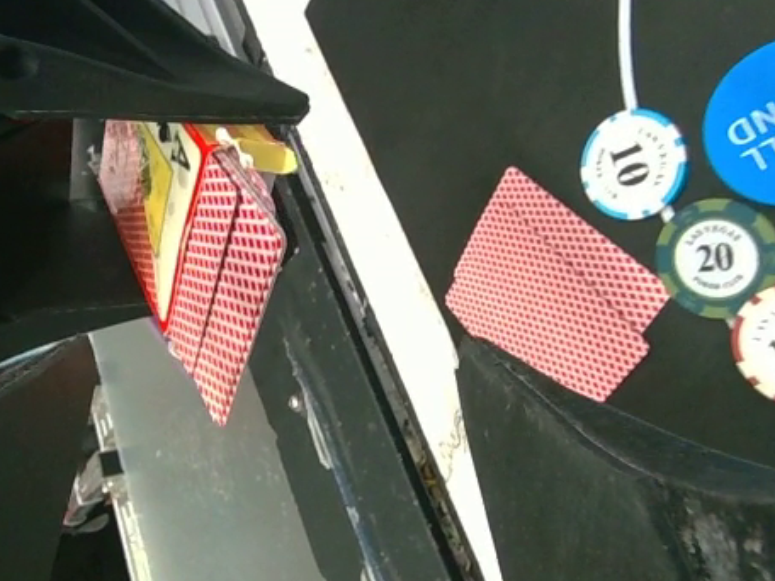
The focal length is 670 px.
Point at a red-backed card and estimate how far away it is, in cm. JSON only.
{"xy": [519, 298], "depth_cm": 29.3}
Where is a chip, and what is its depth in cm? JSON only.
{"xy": [719, 250], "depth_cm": 21.9}
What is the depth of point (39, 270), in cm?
21.2
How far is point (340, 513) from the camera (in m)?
0.421
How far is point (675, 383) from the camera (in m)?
0.237
